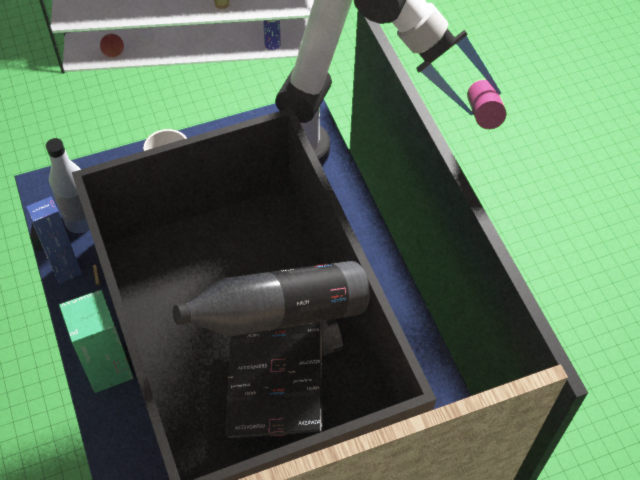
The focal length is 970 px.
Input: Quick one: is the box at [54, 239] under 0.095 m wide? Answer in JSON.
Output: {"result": true}
